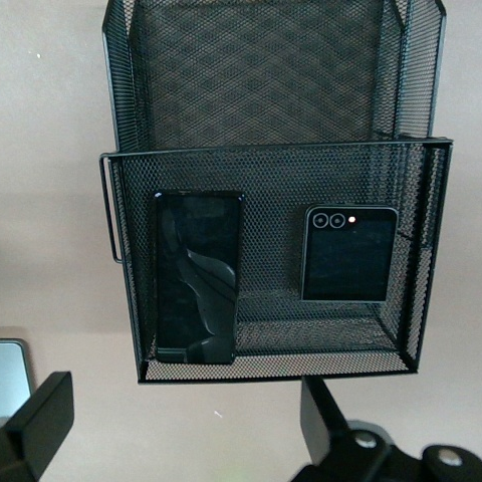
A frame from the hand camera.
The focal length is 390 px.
<question>The black flip phone located at [348, 254], relative to the gripper: left side or right side?</question>
<answer>Right</answer>
<question>In the direction the gripper is pointing, how far off is the black flip phone located at [348, 254]? Report lengths in cm.</question>
<answer>15.0 centimetres</answer>
<question>Tell the distance of the fingers tips to the long black slab phone located at [197, 277]. Report lengths in cm.</question>
<answer>16.2 centimetres</answer>
